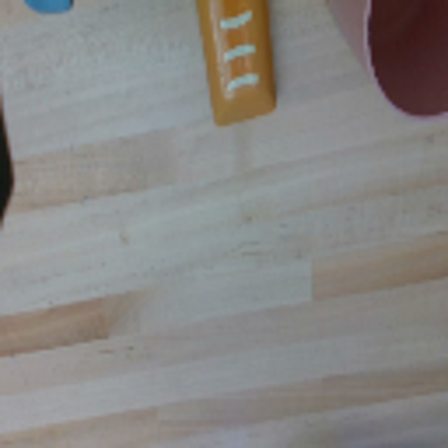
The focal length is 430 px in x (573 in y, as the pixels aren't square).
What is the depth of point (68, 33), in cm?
29.5
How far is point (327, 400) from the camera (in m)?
0.414
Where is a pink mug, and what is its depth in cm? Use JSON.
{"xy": [414, 54], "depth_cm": 26.9}
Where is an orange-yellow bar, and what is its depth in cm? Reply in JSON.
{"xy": [239, 61], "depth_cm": 28.4}
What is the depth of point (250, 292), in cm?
37.0
